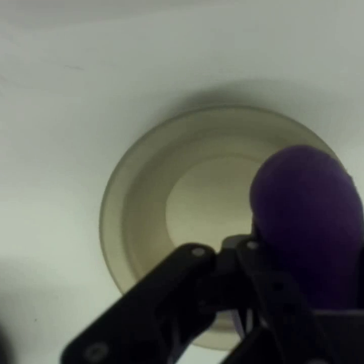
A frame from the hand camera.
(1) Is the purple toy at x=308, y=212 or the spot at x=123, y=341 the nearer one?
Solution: spot at x=123, y=341
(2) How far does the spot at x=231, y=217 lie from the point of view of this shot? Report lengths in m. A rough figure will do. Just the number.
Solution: 0.25
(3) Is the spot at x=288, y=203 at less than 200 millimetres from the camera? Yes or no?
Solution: yes
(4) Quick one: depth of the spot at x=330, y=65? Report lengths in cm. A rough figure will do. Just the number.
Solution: 22
